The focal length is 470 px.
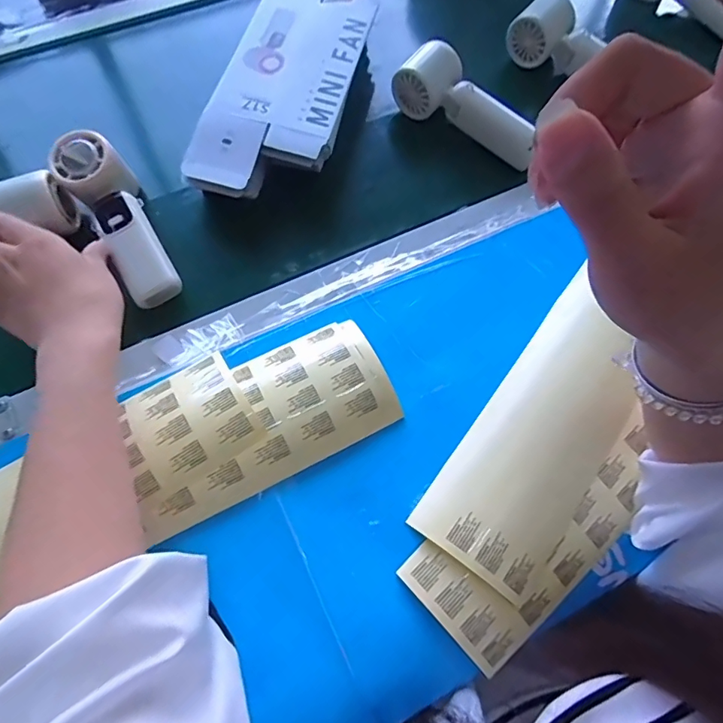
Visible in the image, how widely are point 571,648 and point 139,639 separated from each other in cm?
31.0

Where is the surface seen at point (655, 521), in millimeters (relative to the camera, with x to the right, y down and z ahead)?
(197, 107, 314)

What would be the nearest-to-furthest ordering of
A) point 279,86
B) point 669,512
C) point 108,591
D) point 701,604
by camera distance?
point 108,591 < point 701,604 < point 669,512 < point 279,86

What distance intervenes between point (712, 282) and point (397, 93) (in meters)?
0.432

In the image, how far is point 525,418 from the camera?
0.414 meters

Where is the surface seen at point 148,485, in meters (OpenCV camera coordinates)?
(-0.148, 0.086, 0.327)

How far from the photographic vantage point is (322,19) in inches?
19.21

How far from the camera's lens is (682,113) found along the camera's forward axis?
5.80 inches

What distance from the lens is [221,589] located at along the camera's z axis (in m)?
0.323

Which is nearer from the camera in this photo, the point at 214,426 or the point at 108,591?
the point at 108,591

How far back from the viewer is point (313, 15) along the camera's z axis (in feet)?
1.602

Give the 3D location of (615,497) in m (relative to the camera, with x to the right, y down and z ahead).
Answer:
(0.190, 0.102, 0.350)

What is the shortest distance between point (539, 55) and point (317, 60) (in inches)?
9.95

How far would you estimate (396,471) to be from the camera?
36.6cm

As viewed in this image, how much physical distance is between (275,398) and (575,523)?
9.37 inches

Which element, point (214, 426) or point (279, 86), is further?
point (279, 86)

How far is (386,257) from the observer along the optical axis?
0.435 meters

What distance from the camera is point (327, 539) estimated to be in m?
0.344

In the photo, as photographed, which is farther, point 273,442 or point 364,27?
point 364,27

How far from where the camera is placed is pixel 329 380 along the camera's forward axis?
360 millimetres

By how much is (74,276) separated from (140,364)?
8.7cm

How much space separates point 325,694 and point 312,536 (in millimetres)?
98

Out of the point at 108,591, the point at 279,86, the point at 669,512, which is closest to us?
the point at 108,591
